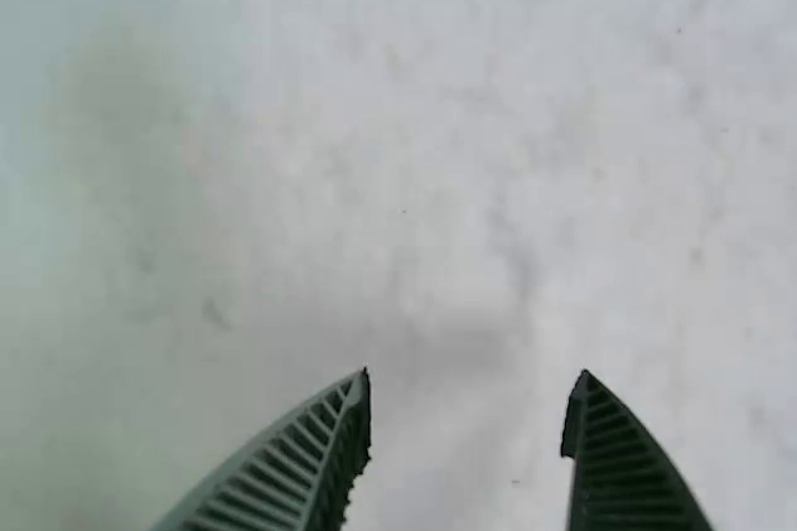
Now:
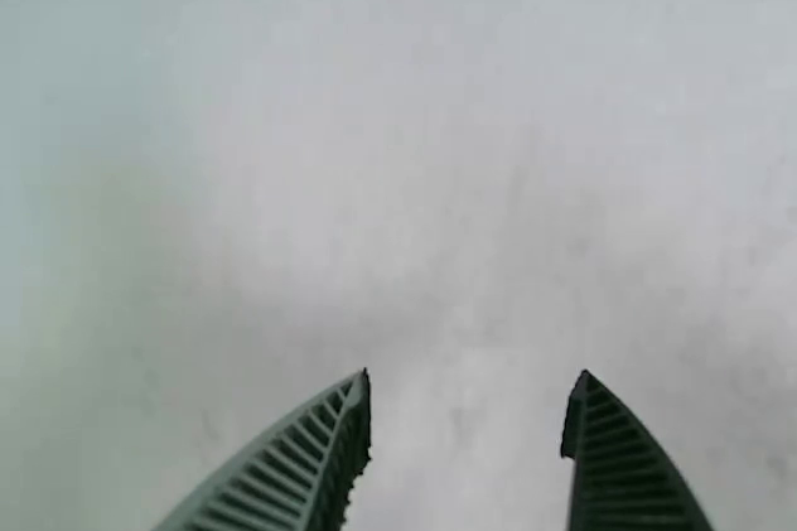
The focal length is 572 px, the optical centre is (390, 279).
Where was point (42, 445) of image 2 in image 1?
[26, 340]
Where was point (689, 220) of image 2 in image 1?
out of view
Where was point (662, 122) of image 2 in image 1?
out of view
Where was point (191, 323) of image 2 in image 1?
[181, 186]
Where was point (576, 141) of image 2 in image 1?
out of view
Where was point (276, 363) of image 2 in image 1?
[289, 229]
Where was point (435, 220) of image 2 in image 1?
[482, 28]
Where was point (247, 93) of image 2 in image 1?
out of view
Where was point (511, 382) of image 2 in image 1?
[583, 236]
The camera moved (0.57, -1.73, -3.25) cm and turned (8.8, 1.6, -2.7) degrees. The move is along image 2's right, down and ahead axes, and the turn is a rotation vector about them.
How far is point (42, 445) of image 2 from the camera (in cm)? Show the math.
Same point in image 1: (26, 340)
Lens distortion: small
Without the rotation = (26, 340) rotated by (-8.8, -1.6, 2.7) degrees = (-12, 414)
Shift in x = -12 - 42 = -54 px
Pixels from centre = -12 - 390 = -402 px
Depth = (focal length * move right - pixels from centre * move ahead) / shift = (572 * 0.57 - (-402) * (-3.25)) / (-54) = (326.04 - 1306.5) / (-54) = -980.46 / (-54) = 18.2 cm
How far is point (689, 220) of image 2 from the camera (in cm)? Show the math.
Same point in image 1: out of view, so can't triangulate
Estimated depth ≈ 16.2 cm
